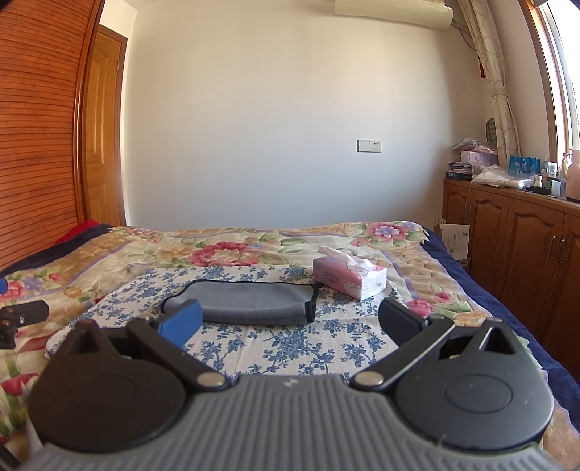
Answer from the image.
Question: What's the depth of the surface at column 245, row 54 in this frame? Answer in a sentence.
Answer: That's 5.2 ft.

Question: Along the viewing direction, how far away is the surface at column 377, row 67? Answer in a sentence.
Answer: I'd estimate 5.1 ft.

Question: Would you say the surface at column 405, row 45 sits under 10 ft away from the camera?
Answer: yes

